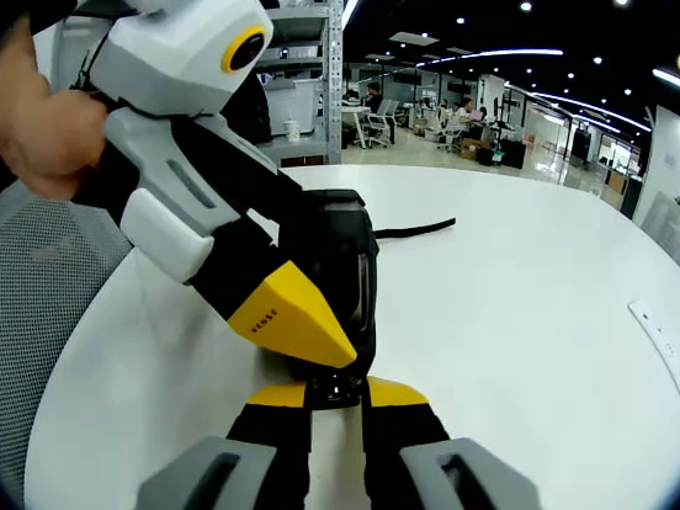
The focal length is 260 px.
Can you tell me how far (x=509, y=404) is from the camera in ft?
0.357

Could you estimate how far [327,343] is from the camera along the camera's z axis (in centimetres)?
9.0

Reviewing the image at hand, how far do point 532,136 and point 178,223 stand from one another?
6362 mm

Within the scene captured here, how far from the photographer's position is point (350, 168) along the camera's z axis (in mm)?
472

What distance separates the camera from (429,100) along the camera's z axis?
495.1 centimetres

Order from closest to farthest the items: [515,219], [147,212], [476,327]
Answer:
[147,212]
[476,327]
[515,219]

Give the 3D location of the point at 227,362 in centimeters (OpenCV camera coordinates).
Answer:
(-6.8, 6.5, 13.8)

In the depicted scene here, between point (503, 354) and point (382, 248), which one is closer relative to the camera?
point (503, 354)

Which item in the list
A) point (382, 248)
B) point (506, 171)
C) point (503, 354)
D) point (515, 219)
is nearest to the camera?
point (503, 354)

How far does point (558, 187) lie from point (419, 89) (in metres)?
5.823

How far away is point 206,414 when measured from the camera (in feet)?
0.352

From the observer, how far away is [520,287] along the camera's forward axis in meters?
0.193

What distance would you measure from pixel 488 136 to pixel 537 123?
1.792 meters

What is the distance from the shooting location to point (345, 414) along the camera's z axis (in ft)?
0.376

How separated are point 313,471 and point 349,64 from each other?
642.5 centimetres

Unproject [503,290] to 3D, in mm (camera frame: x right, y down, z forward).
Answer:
(140, 30, 191)

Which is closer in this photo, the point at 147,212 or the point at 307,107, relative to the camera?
the point at 147,212

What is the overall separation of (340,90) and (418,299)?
0.862 metres

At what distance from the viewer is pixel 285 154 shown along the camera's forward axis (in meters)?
0.906

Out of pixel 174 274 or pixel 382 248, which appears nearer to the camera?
pixel 174 274

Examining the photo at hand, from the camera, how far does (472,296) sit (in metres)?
0.187

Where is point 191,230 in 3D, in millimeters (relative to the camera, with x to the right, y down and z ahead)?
(-44, -7, 69)

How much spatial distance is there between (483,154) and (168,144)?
4.726m
